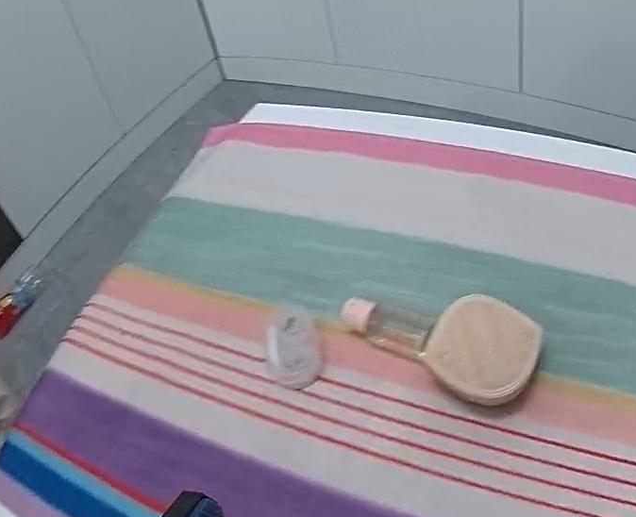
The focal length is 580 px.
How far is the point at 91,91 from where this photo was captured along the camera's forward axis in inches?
52.77

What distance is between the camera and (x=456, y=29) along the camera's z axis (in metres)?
1.156

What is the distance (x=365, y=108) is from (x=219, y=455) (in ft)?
3.856

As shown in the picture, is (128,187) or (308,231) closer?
(308,231)

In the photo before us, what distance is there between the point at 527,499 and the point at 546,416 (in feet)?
0.175

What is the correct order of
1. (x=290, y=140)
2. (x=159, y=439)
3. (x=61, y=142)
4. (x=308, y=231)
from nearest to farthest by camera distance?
(x=159, y=439) < (x=308, y=231) < (x=290, y=140) < (x=61, y=142)

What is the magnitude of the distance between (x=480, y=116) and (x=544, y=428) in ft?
3.598

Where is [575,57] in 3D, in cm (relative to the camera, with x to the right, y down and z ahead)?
(48.7, -41.9, 103.4)

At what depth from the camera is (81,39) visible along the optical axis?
1262 millimetres

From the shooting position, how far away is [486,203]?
43.9cm

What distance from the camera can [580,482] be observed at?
27.7 cm

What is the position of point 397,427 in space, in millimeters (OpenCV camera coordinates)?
(45, 100, 331)

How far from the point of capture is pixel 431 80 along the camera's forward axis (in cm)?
129.9

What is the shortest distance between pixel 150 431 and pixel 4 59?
1.101 m

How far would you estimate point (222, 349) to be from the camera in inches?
15.91

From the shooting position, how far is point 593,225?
0.398 m

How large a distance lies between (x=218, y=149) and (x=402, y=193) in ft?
0.693

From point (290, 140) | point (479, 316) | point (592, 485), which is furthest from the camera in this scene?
point (290, 140)

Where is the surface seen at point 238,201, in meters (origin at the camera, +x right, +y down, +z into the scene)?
(-0.071, -0.051, 0.511)

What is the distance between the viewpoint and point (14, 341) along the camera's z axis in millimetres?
1188

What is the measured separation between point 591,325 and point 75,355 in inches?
15.31

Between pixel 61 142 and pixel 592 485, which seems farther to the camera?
pixel 61 142

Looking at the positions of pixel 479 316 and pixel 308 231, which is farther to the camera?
pixel 308 231
